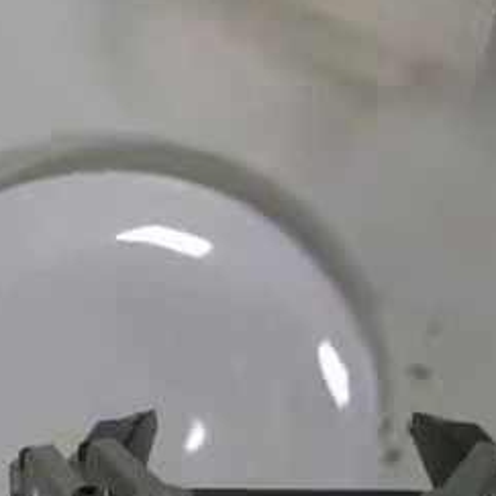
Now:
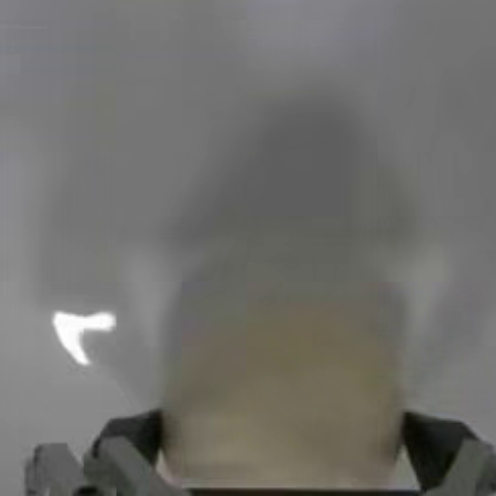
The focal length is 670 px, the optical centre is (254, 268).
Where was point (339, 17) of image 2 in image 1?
[181, 388]
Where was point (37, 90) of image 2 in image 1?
out of view
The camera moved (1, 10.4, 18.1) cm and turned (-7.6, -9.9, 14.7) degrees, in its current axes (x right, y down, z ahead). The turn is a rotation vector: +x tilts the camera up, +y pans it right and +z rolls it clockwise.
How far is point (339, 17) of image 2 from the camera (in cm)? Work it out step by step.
In image 1: (181, 388)
Lens distortion: small
With the camera's turn undone = (181, 388) rotated by (7.6, 9.9, -14.7) degrees = (317, 298)
Parallax in y = 298 - 17 = 281 px
Pixels from centre = 298 - 268 = 30 px
Depth = (focal length * move down - pixels from centre * move ahead) / parallax = (670 * 10.4 - 30 * 18.1) / 281 = (6968 - 543) / 281 = 6425 / 281 = 22.9 cm
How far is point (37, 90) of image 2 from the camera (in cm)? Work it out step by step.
In image 1: out of view, so can't triangulate
Depth: about 22.2 cm
